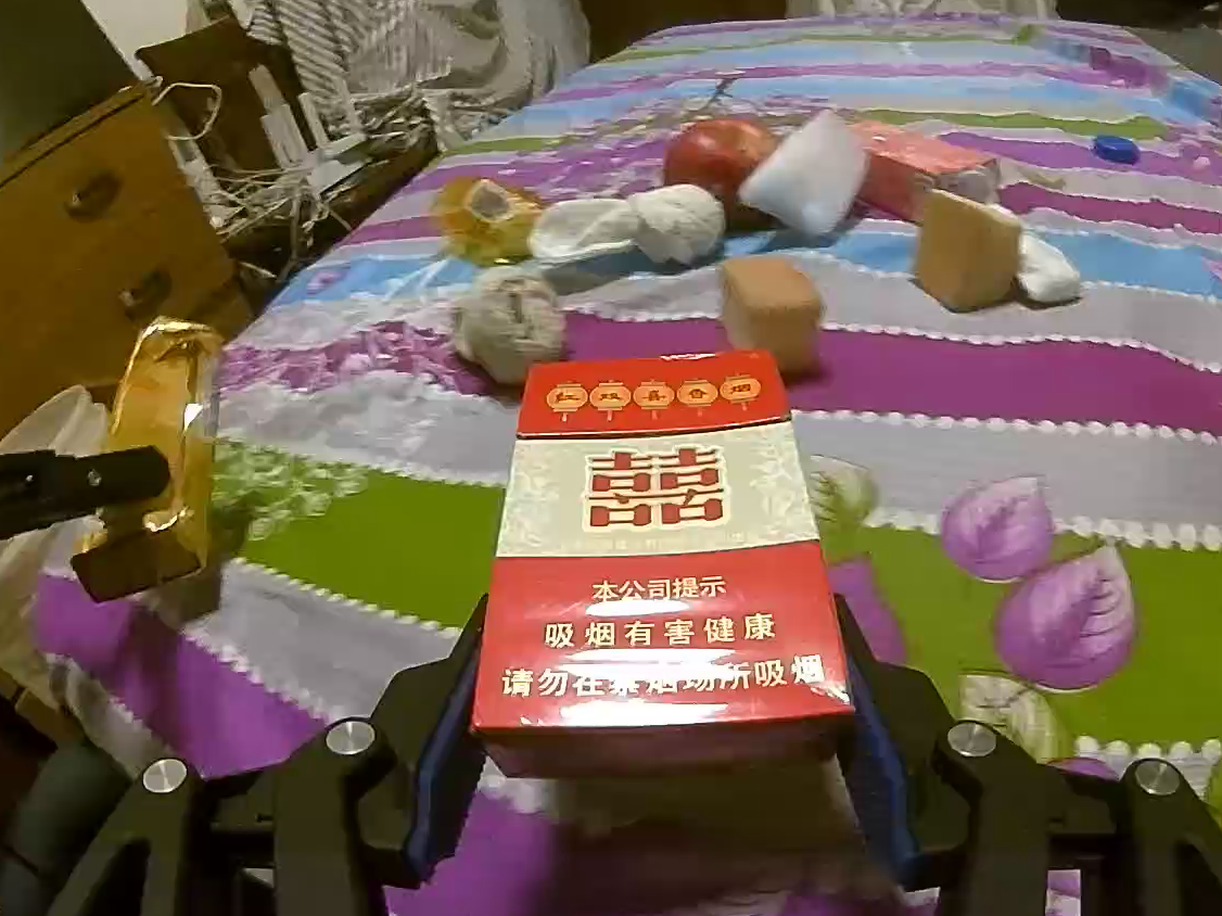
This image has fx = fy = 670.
Operator: Quick check: width of the red-and-white cardboard cigarette box @ (661, 557) in inches? Number only.
Robot: 2.1
